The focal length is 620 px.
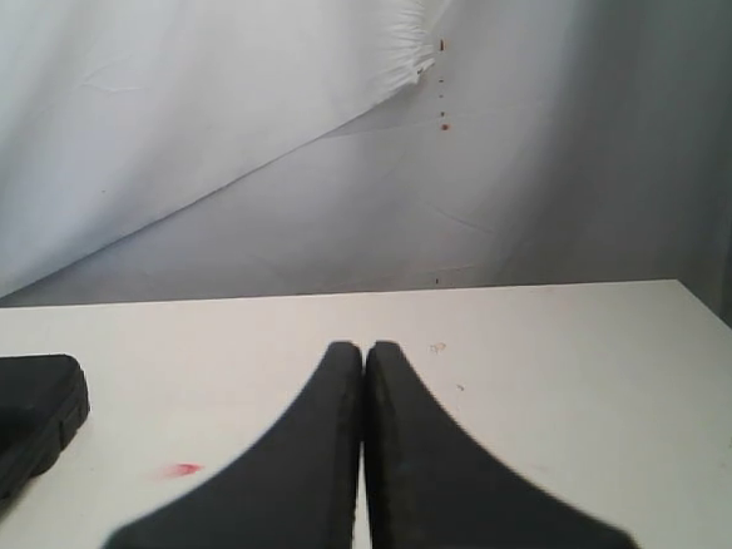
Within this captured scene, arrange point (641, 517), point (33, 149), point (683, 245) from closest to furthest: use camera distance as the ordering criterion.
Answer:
point (641, 517)
point (33, 149)
point (683, 245)

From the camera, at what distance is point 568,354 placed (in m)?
0.584

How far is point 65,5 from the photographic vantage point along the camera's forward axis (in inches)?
30.74

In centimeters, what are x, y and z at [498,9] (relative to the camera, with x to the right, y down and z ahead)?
(17.9, -36.0, 83.1)

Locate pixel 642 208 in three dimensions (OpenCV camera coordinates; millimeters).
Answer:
(422, -101, 954)

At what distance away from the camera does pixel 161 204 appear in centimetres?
92.1

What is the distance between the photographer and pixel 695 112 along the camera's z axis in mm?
893

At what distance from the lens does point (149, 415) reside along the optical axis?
52.1 centimetres

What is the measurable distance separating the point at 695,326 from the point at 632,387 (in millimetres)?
142

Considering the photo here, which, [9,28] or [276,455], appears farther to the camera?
[9,28]

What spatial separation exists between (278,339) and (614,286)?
384 mm

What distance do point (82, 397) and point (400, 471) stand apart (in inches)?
19.63

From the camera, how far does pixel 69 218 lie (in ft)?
2.997

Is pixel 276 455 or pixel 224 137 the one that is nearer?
pixel 276 455

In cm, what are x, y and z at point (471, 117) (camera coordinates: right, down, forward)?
(15.4, -22.9, 89.2)

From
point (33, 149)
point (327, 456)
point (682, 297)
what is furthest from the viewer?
point (33, 149)

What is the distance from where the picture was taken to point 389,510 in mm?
68

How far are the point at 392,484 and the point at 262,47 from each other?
0.842 meters

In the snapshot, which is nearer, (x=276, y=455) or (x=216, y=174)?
(x=276, y=455)

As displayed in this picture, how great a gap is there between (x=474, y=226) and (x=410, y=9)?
33.3cm

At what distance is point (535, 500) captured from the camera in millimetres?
66

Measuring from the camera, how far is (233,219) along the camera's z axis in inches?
37.13

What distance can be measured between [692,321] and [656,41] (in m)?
0.435
